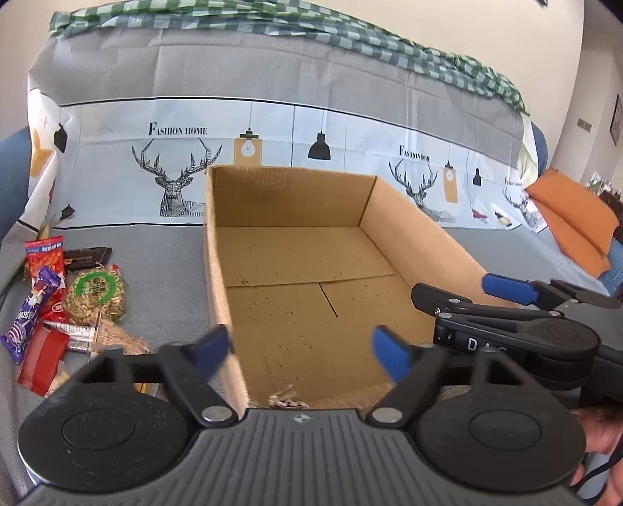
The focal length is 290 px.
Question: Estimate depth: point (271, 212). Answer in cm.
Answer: 44.7 centimeters

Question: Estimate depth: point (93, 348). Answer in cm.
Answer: 23.8 centimeters

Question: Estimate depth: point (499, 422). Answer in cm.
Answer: 4.7 centimeters

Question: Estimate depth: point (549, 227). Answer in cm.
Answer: 83.3 centimeters

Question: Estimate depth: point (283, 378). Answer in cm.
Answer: 26.7 centimeters

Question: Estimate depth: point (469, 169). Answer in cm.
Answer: 82.7 centimeters

